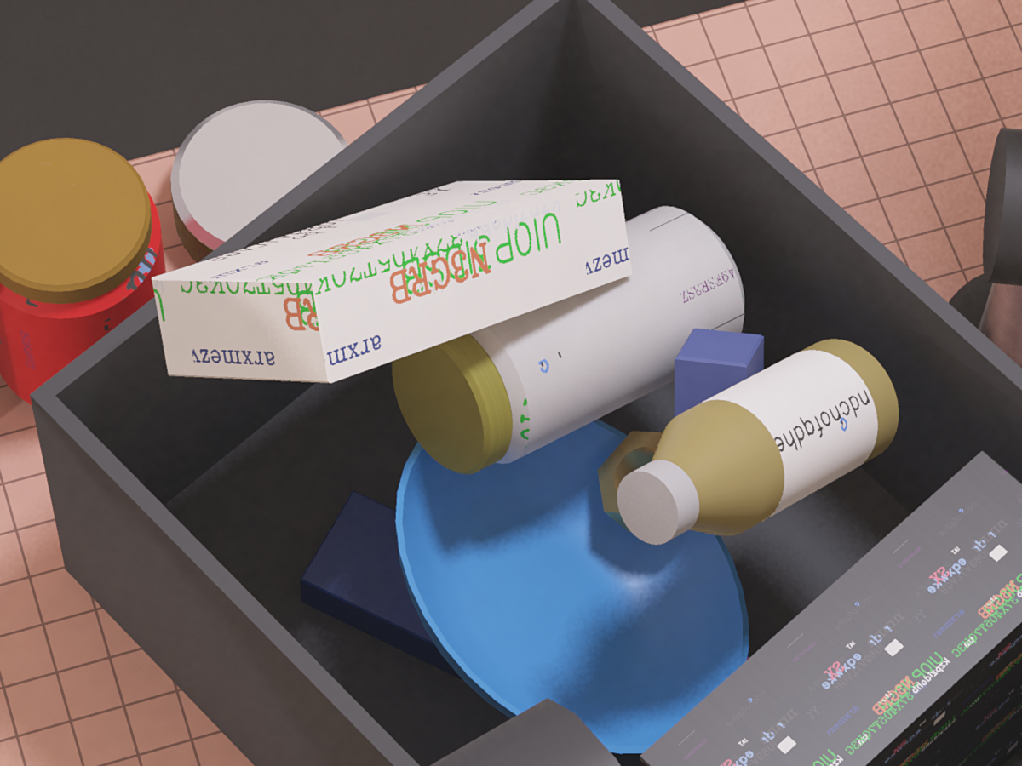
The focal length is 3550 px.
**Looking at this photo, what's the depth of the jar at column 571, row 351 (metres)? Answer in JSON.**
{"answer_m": 1.43}

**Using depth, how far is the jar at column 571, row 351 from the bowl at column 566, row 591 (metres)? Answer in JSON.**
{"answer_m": 0.12}

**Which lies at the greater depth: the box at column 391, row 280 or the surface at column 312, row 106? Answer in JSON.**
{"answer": "surface at column 312, row 106"}

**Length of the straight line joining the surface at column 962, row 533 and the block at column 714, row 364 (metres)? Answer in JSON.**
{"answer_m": 0.12}

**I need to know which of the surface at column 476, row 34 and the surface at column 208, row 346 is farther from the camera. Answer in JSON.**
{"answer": "surface at column 476, row 34"}

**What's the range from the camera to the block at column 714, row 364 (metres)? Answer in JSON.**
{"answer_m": 1.44}

